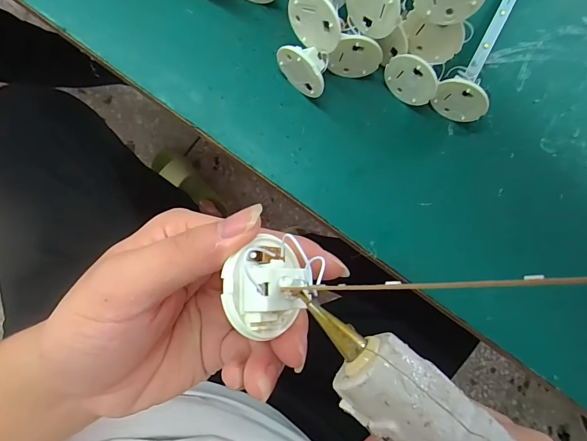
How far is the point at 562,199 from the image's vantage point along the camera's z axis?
0.930ft

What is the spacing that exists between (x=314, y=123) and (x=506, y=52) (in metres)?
0.168

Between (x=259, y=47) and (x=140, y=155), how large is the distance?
0.812m

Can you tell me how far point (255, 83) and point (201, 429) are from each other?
0.901 ft

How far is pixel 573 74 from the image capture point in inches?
11.54

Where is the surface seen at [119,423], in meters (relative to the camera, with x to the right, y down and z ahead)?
(-0.142, 0.164, 0.294)

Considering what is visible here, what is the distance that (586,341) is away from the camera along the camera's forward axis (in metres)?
0.547

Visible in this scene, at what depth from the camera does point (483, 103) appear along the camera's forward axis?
248mm

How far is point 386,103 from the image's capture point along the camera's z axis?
0.272m

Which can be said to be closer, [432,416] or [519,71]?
[432,416]

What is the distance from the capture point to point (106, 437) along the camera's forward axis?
0.277 metres

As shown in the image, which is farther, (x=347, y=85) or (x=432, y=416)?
(x=347, y=85)

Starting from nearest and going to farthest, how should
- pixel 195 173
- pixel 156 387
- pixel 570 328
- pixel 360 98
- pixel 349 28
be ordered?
1. pixel 156 387
2. pixel 349 28
3. pixel 360 98
4. pixel 570 328
5. pixel 195 173

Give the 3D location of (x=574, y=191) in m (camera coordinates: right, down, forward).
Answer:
(0.222, -0.023, 0.286)

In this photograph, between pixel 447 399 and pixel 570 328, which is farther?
pixel 570 328

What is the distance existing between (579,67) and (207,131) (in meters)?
0.303

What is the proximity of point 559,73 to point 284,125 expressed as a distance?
0.227 metres

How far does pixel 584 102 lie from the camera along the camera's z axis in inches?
11.57

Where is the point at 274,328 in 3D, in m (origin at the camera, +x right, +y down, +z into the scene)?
(-0.007, 0.039, 0.132)

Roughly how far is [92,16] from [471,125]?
0.286 m

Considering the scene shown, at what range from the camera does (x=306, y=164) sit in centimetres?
26.0

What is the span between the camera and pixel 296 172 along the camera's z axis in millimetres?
259

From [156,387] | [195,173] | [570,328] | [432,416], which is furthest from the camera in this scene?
[195,173]
